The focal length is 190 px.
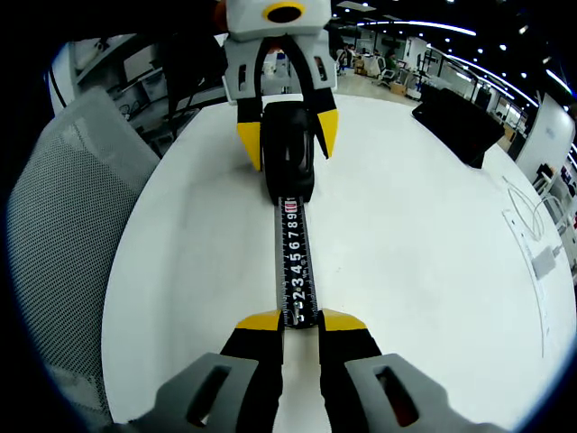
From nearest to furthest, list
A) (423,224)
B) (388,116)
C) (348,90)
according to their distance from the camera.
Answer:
(423,224), (388,116), (348,90)

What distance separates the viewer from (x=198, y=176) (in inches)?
8.65

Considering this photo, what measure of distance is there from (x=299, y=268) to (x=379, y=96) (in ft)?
13.090

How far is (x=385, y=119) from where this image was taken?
0.341 m

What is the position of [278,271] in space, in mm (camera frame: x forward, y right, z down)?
(145, -14, 39)

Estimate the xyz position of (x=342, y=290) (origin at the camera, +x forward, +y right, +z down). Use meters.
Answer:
(0.135, 0.035, 0.052)

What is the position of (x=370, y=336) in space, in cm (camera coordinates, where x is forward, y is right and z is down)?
(7.0, 3.3, 5.1)

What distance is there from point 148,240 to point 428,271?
281mm

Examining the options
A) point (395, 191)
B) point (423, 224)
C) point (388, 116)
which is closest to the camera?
point (423, 224)

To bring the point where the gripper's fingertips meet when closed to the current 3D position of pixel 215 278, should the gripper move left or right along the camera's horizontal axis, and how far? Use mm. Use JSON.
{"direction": "left", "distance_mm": 69}

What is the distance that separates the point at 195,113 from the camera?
118.8 cm

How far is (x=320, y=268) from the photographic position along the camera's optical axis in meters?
0.146

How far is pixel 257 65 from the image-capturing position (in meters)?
0.122

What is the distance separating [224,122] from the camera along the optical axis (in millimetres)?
325

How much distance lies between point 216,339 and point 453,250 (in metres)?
0.235

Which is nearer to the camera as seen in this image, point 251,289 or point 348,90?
point 251,289

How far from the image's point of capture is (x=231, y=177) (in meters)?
0.215

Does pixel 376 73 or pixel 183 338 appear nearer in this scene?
pixel 183 338

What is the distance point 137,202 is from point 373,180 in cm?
31.2

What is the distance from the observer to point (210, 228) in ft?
0.557

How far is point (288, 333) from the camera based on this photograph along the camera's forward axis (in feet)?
0.382

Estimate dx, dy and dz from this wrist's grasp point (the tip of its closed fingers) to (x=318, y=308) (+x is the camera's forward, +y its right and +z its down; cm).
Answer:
(0.2, 1.2, 0.1)

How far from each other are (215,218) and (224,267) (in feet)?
0.181

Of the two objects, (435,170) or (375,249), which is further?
(435,170)

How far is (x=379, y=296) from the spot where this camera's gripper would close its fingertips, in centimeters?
6.1

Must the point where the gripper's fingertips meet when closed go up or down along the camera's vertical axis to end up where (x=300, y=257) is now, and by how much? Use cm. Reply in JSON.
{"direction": "up", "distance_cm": 3.5}

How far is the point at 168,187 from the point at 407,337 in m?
0.305
